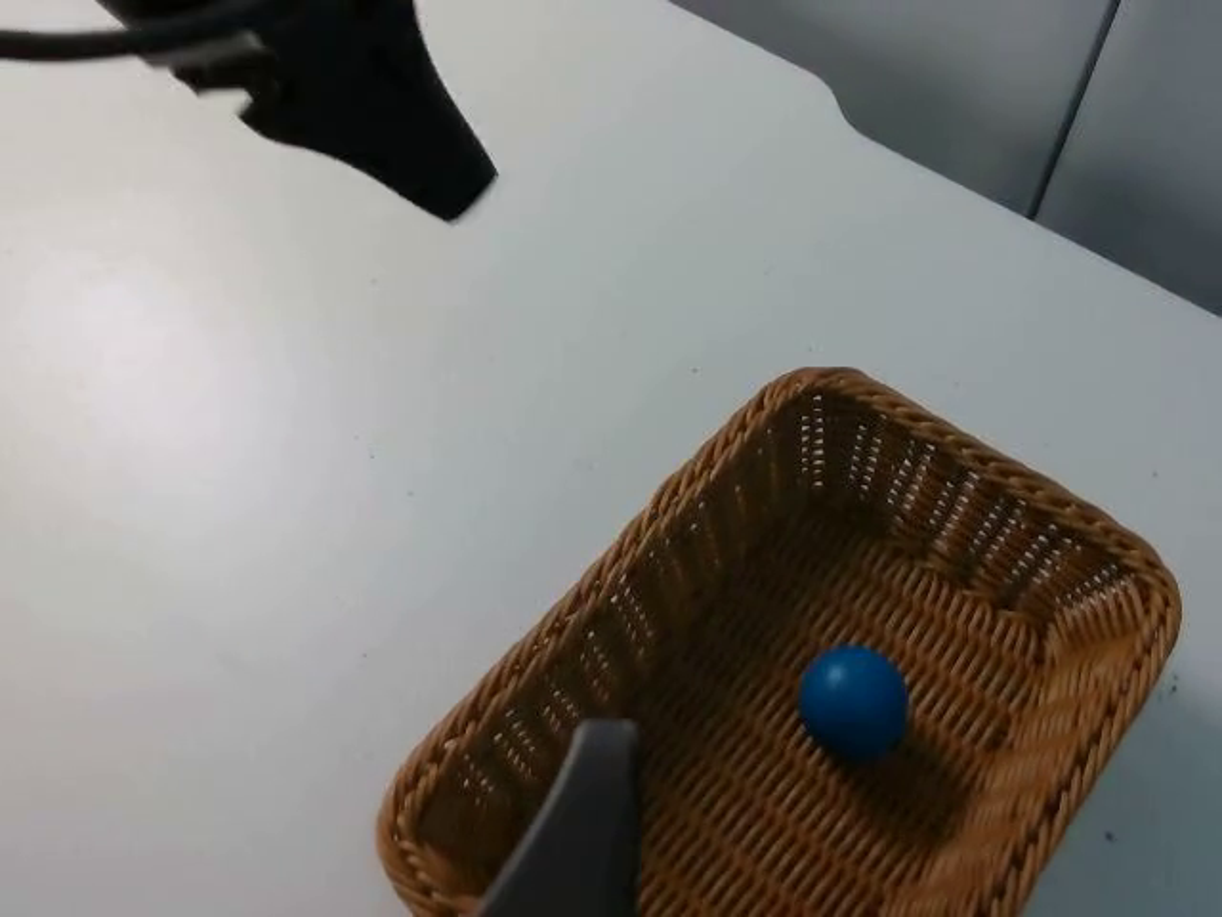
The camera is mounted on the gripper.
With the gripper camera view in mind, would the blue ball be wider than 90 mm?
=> No.
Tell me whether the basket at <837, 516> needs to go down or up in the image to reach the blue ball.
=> down
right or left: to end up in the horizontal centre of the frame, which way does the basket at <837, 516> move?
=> left
